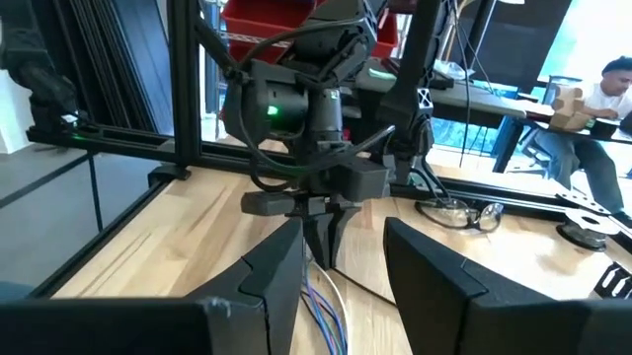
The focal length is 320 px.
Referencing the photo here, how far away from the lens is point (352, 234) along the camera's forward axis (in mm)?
430

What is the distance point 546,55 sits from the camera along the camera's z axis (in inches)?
116.12

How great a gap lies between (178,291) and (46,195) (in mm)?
1957

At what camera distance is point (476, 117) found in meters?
0.865

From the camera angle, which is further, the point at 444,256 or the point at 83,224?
the point at 83,224

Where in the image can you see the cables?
(321,297)

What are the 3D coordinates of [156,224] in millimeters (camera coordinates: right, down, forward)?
(-198, 55, 393)

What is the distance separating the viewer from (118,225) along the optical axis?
1.260 feet

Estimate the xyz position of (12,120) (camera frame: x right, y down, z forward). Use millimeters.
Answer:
(-1982, -381, 2066)

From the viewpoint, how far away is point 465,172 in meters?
0.644

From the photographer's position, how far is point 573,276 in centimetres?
41.0

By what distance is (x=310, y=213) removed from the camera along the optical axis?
1.079ft

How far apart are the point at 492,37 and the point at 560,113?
1457 millimetres

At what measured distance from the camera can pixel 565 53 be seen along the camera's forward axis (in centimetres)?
296.0

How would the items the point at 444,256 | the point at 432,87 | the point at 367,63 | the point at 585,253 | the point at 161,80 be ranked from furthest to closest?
the point at 161,80
the point at 367,63
the point at 432,87
the point at 585,253
the point at 444,256

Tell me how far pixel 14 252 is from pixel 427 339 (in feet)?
6.091

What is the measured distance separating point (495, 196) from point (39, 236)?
1842 millimetres

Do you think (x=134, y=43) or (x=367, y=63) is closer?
(x=367, y=63)
